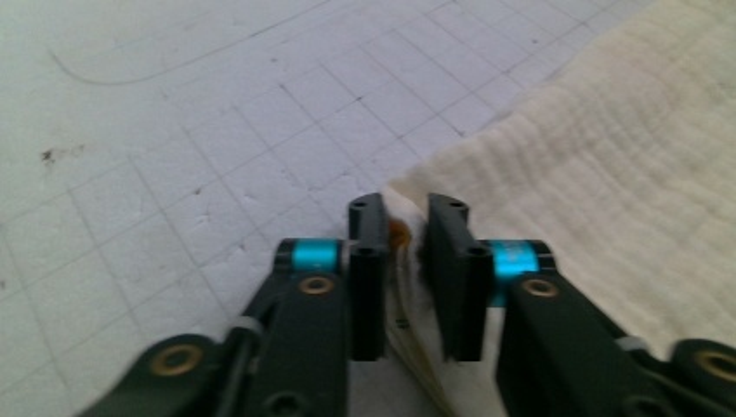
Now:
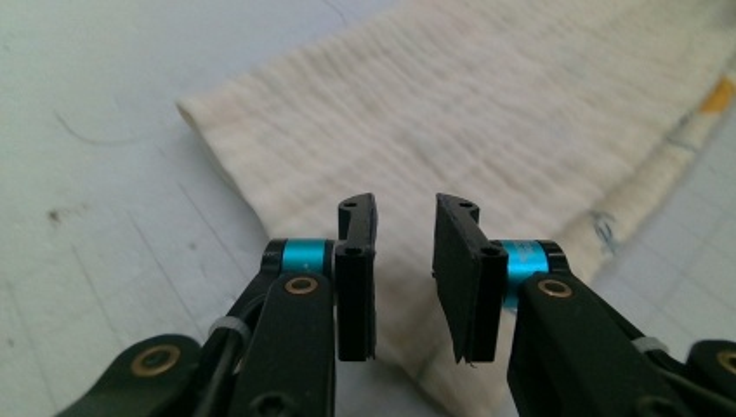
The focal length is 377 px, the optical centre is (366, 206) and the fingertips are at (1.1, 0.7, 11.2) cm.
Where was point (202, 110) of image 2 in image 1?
[208, 52]
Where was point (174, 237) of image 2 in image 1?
[177, 181]
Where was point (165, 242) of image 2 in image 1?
[168, 186]
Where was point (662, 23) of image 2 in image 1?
out of view
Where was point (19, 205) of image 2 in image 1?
[10, 144]
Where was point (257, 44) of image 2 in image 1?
out of view
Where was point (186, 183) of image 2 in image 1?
[191, 127]
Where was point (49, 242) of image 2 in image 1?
[42, 183]
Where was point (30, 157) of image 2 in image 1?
[21, 95]
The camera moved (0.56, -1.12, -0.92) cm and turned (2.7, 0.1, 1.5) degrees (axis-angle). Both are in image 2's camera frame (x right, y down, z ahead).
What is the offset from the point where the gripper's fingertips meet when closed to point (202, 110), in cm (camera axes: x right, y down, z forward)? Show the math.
In image 1: (208, 52)
Lens distortion: small
Without the rotation = (208, 52) rotated by (-2.7, -0.1, -1.5) degrees = (206, 76)
Disparity in y = 76 − 110 = -34 px
Pixels from centre = 76 − 206 = -130 px
Depth = (focal length × move down − pixels from centre × move ahead) / disparity = (377 × (-1.12) − (-130) × (-0.92)) / (-34) = (-422.24 − 119.6) / (-34) = -541.84 / (-34) = 15.9 cm
Right of the camera = (x − centre x) × depth / focal length = (202 − 366) × 15.9 / 377 = -6.9 cm
Down from the camera = (y − centre y) × depth / focal length = (110 − 206) × 15.9 / 377 = -4.0 cm
Offset = (right, down, depth) − fingertips = (-6.9, -4.0, 15.9) − (1.1, 0.7, 11.2) = (-8.0, -4.7, 4.7) cm
Would closing now pinch that exact spot? no
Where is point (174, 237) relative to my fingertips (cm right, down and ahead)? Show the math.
In image 1: (177, 181)
Lens distortion: small
Without the rotation = (177, 181) rotated by (-2.7, -0.1, -1.5) degrees = (176, 204)
Disparity in y = 204 − 237 = -33 px
Pixels from centre = 204 − 206 = -2 px
Depth = (focal length × move down − pixels from centre × move ahead) / disparity = (377 × (-1.12) − (-2) × (-0.92)) / (-33) = (-422.24 − 1.84) / (-33) = -424.08 / (-33) = 12.9 cm
Right of the camera = (x − centre x) × depth / focal length = (174 − 366) × 12.9 / 377 = -6.6 cm
Down from the camera = (y − centre y) × depth / focal length = (237 − 206) × 12.9 / 377 = 1.1 cm
Offset = (right, down, depth) − fingertips = (-6.6, 1.1, 12.9) − (1.1, 0.7, 11.2) = (-7.7, 0.4, 1.7) cm
Would closing now pinch that exact spot? no
